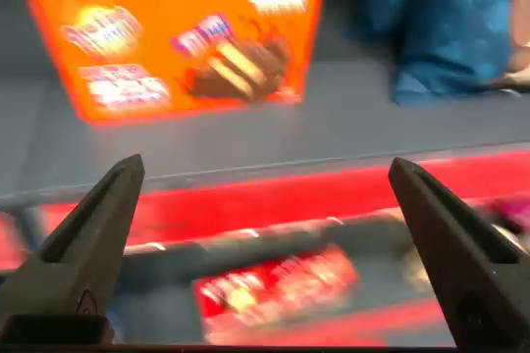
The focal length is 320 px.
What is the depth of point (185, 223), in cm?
24.5
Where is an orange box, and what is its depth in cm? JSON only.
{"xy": [159, 59], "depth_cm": 27.2}
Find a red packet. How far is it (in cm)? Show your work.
Pixel: (261, 294)
Endpoints: (203, 315), (356, 272)
Apparent size = √((356 - 203)² + (315 - 272)²) = 159 px
Physical size ≈ 27.2 cm
Depth = focal length × physical size / apparent size = 320 × 27.2 / 159 = 54.7 cm
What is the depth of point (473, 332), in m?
0.078
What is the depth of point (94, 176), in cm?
23.2
